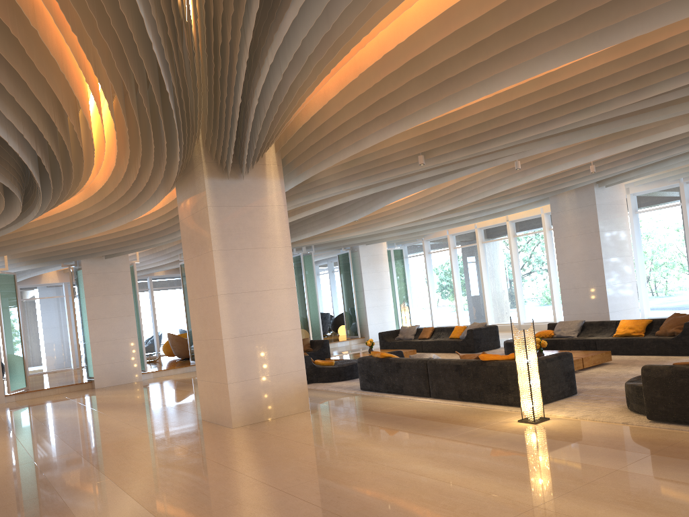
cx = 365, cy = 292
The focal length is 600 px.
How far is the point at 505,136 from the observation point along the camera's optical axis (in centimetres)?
829

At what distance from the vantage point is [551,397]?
7.48 m

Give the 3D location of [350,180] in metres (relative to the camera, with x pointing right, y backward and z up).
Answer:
(-0.25, -10.12, 1.90)

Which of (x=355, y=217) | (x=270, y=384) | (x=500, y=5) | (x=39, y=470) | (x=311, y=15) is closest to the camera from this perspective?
(x=311, y=15)

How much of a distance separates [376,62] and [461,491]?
4324 mm

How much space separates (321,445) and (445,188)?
832 centimetres

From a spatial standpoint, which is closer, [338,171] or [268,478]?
[268,478]

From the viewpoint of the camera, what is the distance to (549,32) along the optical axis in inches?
208

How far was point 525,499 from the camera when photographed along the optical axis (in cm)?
436

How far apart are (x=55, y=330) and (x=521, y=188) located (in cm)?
1808

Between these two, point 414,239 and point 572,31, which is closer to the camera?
point 572,31

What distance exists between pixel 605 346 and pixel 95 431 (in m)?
9.00

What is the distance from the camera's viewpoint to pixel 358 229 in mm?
17557

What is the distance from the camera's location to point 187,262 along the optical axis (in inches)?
364

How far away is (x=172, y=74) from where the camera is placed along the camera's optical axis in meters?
5.06

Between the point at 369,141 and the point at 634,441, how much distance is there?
15.1ft

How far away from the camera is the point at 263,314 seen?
871 cm

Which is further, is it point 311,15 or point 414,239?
point 414,239

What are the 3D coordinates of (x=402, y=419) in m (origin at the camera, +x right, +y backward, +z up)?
(0.48, -7.61, -1.62)

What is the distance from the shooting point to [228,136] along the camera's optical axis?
6.82m

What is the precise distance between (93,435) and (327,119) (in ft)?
19.3

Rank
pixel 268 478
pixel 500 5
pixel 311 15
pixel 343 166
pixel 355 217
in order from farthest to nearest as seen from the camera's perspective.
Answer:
pixel 355 217
pixel 343 166
pixel 268 478
pixel 500 5
pixel 311 15

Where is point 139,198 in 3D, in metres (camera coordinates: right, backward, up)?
(-3.81, -10.08, 1.60)
